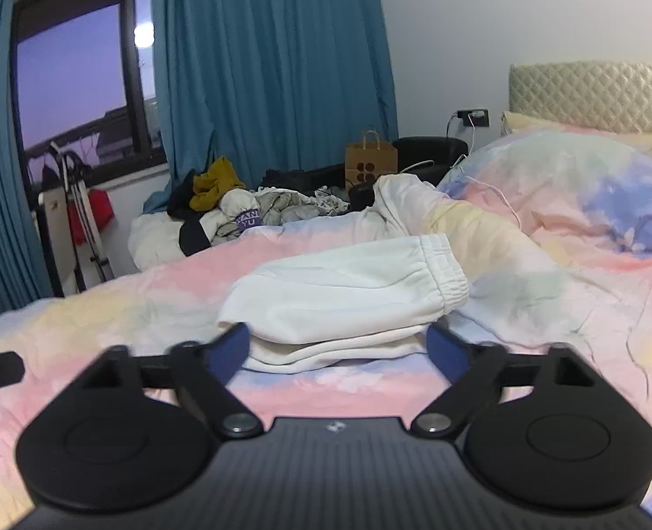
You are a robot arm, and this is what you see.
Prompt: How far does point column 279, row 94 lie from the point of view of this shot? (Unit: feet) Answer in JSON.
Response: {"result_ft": 5.4}

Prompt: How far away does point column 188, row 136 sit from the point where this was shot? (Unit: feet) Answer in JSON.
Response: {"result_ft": 5.0}

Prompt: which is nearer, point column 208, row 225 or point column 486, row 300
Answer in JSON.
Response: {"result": "point column 486, row 300"}

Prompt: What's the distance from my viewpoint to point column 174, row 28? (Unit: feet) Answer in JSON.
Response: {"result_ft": 4.3}

